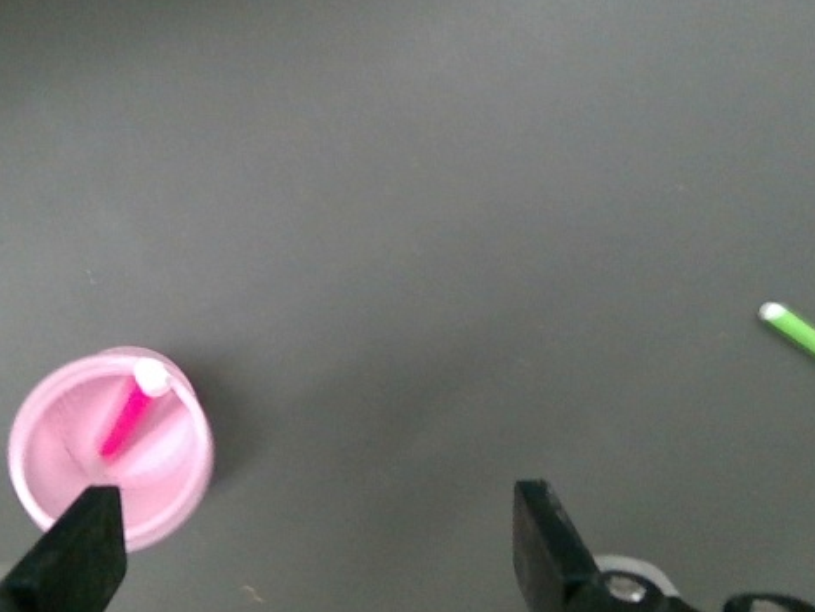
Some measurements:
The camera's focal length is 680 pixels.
Compute the distance between the fingertips and the pink marker @ x=152, y=381.
Options: 478 millimeters | 233 millimeters | 979 millimeters
233 millimeters
Should the jaws be shifted right to match up with the pink cup?
Options: No | Yes
No
If we only count the gripper's forward direction, how far is the pink cup from the fingertips?
Options: 53 millimeters | 195 millimeters | 102 millimeters
195 millimeters
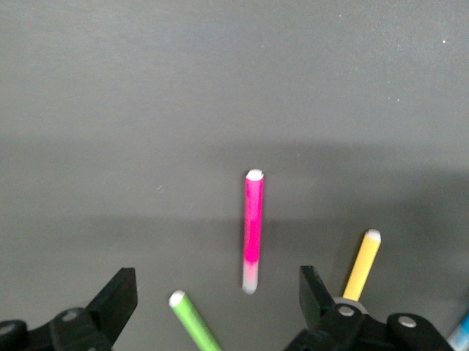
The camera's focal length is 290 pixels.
Compute the distance between the fingertips and the blue marker @ x=458, y=340.
Options: 363 millimeters | 235 millimeters
363 millimeters
Should the jaws be shifted right to match up with the pink marker @ x=254, y=178?
Options: Yes | No
Yes
If we only count the gripper's forward direction, how far is the pink marker @ x=254, y=178 from the fingertips?
Options: 107 millimeters | 65 millimeters
107 millimeters
